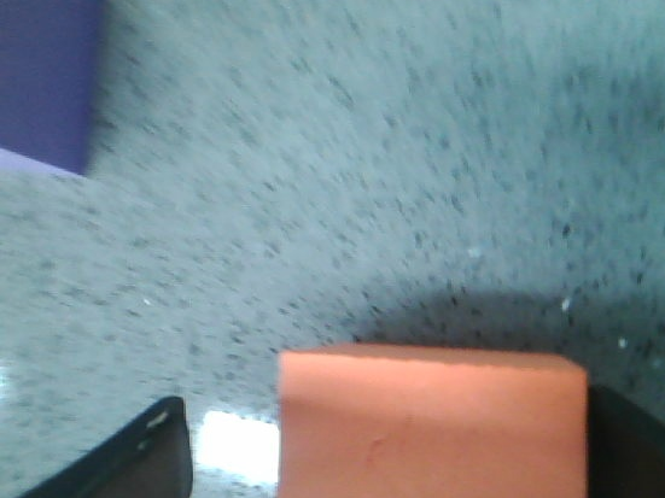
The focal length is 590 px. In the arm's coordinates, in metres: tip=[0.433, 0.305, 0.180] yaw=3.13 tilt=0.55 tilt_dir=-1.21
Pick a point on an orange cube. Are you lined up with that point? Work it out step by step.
Orange cube: at (431, 463)
Where the gripper would land: (397, 437)
Error right in the image ~ 0.007 m
Error up in the image ~ -0.005 m
Image right, in the arm's axes = (cos(yaw), sin(yaw)) = (cos(3.13), sin(3.13)) = (-1.000, 0.012)
Image up, in the arm's axes = (-sin(yaw), cos(yaw)) = (-0.012, -1.000)
Move = error right * image right + error up * image up = 0.007 * (-1.000, 0.012) + (-0.005) * (-0.012, -1.000) = (-0.007, 0.005) m
Goal = tip + move = (0.433, 0.305) + (-0.007, 0.005) = (0.426, 0.310) m
Length of the move = sqrt((-0.007)**2 + 0.005**2) = 0.009 m
Lined up (within 0.02 m)? 0.009 < 0.02, so yes
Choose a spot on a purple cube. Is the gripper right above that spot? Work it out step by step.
Purple cube: at (50, 82)
Where the gripper would land: (397, 437)
Error right in the image ~ -0.104 m
Error up in the image ~ 0.097 m
Image right, in the arm's axes = (cos(yaw), sin(yaw)) = (cos(3.13), sin(3.13)) = (-1.000, 0.012)
Image up, in the arm's axes = (-sin(yaw), cos(yaw)) = (-0.012, -1.000)
Move = error right * image right + error up * image up = -0.104 * (-1.000, 0.012) + 0.097 * (-0.012, -1.000) = (0.103, -0.098) m
Goal = tip + move = (0.433, 0.305) + (0.103, -0.098) = (0.536, 0.207) m
Length of the move = sqrt(0.103**2 + (-0.098)**2) = 0.142 m
Lined up (within 0.02 m)? 0.142 >= 0.02, so no
